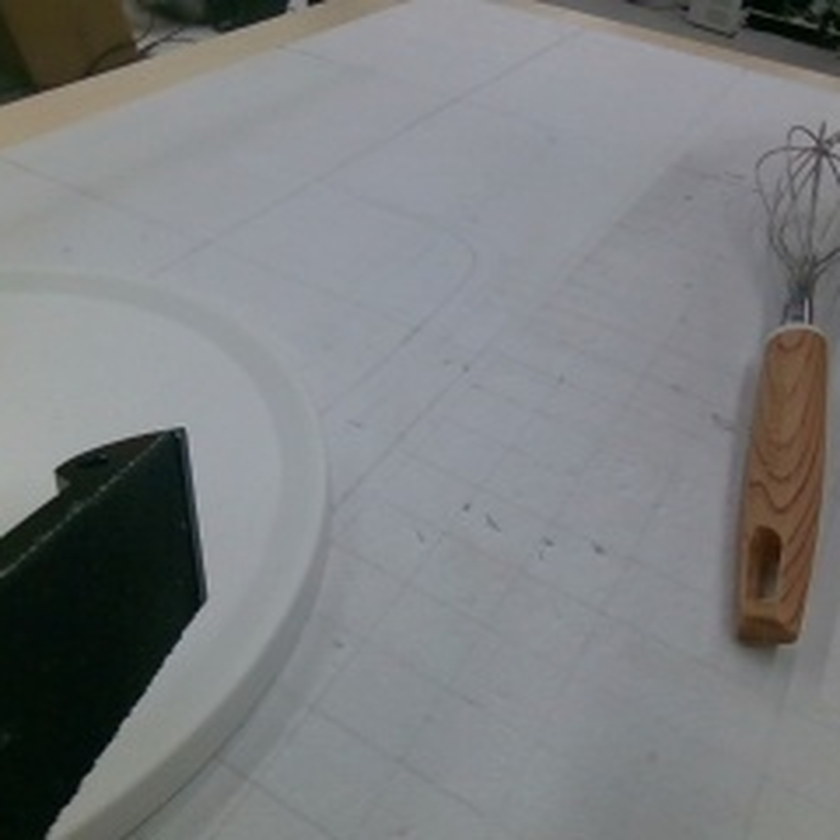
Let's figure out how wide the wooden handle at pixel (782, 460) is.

About 2.0cm

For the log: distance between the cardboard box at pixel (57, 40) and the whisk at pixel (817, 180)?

About 185.5cm

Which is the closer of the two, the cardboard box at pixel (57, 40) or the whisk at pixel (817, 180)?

The whisk

